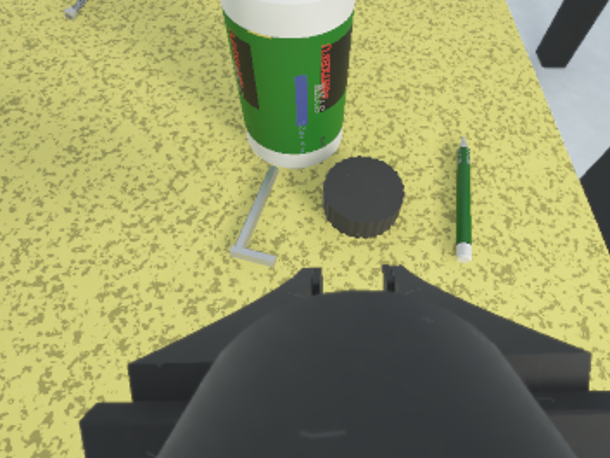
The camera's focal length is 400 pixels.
> Identify the one closer to the camera: the bolt seen at 76,6 or the cap seen at 362,196.
(a) the cap
(b) the bolt
(a) the cap
> Identify the one closer to the camera: the point at 422,111 or the hex key seen at 251,225.
(a) the point at 422,111
(b) the hex key seen at 251,225
(b) the hex key seen at 251,225
> Who's farther from the camera here, the point at 6,429 or the point at 49,69?
(a) the point at 6,429
(b) the point at 49,69
(b) the point at 49,69
> Which of these is closer to the viewer: the point at 88,220 or the point at 73,348?
(a) the point at 73,348
(b) the point at 88,220
(a) the point at 73,348
> How far from the camera would you say the pen seen at 463,204 is?
(a) 1.399 m
(b) 0.788 m
(c) 0.444 m
(d) 0.250 m
(d) 0.250 m
> Taking 0.1 m as the threshold, is the point at 182,305 beyond it from the camera?
(a) Yes
(b) No
(a) Yes
> What is the true 3D distance from the bolt seen at 76,6 to the cap seen at 362,196?
(a) 0.308 m
(b) 0.629 m
(a) 0.308 m
